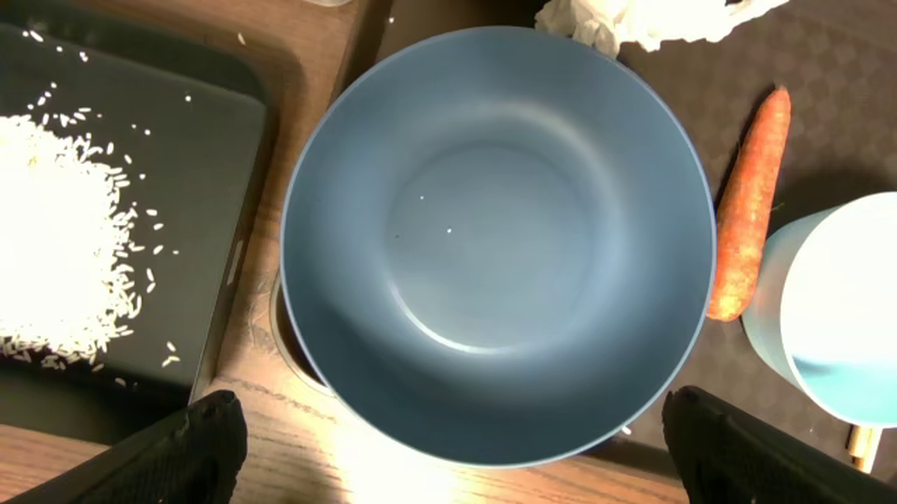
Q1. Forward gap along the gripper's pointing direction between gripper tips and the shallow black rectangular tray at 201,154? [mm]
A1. The shallow black rectangular tray at 201,154: 166mm.

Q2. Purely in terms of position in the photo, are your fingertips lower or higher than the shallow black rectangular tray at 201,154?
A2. In the photo, the fingertips appear lower than the shallow black rectangular tray at 201,154.

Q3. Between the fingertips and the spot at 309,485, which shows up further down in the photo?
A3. The spot at 309,485 is further down in the photo.

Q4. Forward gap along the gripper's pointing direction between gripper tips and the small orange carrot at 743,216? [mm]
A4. The small orange carrot at 743,216: 157mm.

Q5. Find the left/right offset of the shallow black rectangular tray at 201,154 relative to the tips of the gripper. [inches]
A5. 5.2in to the left.

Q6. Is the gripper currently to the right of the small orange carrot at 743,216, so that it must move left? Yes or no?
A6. no

